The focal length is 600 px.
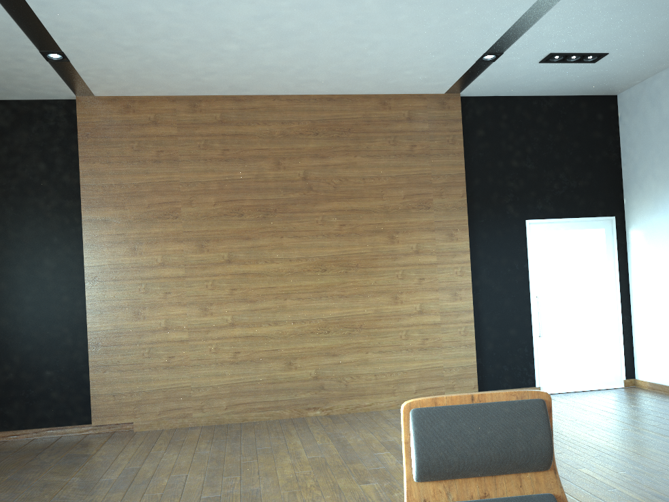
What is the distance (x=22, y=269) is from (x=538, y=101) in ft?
21.0

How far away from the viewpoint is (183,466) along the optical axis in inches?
198

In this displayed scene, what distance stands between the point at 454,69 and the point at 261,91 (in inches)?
84.5

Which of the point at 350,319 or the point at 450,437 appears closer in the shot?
the point at 450,437

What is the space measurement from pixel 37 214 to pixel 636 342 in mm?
7287

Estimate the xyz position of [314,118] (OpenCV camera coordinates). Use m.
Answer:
(-0.23, -1.54, 7.10)

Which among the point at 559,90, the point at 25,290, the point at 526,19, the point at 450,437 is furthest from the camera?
the point at 559,90

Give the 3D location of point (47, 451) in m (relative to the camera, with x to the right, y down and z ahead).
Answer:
(-2.81, 1.97, 5.79)

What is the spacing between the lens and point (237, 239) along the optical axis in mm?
6859

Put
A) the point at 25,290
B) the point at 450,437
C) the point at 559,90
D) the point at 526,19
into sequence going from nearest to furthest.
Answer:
the point at 450,437 → the point at 526,19 → the point at 25,290 → the point at 559,90

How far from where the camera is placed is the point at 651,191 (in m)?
7.23

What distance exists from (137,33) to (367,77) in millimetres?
2499

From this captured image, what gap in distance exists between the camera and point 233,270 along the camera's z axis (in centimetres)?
682

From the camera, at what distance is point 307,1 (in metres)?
4.88

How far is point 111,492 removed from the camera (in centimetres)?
441

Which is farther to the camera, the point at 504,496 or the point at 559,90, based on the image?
the point at 559,90

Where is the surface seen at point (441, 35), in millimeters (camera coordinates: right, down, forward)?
(987, -1983, 5689)

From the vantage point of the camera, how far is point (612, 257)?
7.67 m

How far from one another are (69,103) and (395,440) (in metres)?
5.05

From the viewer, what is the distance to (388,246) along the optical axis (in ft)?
23.4

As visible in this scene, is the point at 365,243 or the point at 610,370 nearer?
the point at 365,243

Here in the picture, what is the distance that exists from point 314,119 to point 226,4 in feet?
7.78

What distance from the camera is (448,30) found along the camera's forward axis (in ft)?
18.3
